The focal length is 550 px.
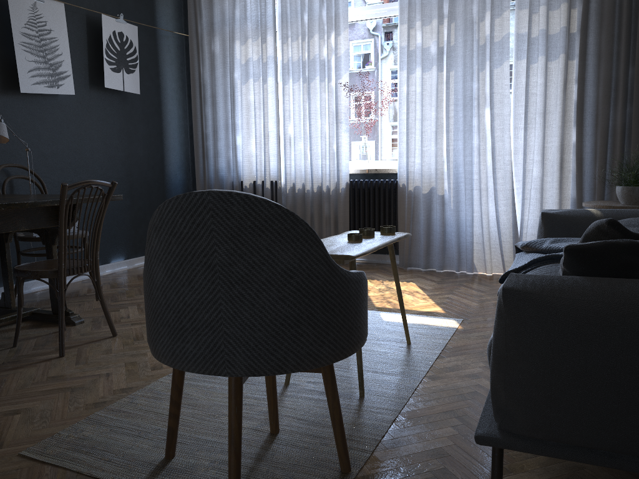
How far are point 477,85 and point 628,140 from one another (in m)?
1.14

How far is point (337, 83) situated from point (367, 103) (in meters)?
0.46

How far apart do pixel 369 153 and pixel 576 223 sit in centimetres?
219

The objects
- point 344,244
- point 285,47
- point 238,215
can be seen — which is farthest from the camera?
point 285,47

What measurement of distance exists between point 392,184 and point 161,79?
2413 mm

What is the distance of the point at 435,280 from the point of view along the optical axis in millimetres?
4165

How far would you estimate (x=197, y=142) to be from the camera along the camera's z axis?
5378 millimetres

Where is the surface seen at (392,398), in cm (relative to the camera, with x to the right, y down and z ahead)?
(27, 56, 205)

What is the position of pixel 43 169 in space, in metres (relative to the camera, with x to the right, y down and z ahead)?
(-2.04, -0.58, 4.09)

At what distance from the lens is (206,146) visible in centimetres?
538

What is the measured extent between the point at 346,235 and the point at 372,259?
2475 mm

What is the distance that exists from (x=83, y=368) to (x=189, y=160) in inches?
139

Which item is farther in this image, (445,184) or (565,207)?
(445,184)

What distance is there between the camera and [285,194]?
5.02 m

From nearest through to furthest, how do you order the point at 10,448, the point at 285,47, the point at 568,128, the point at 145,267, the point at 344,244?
1. the point at 145,267
2. the point at 10,448
3. the point at 344,244
4. the point at 568,128
5. the point at 285,47

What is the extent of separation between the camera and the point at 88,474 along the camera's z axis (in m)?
1.57

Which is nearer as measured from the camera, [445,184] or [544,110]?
[544,110]

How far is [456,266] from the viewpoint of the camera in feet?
14.6

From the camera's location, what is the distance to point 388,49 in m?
4.89

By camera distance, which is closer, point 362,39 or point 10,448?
point 10,448

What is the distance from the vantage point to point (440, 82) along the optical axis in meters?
4.32

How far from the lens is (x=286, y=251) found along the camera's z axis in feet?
4.24

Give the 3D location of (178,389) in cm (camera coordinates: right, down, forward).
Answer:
(-41, 41, 161)
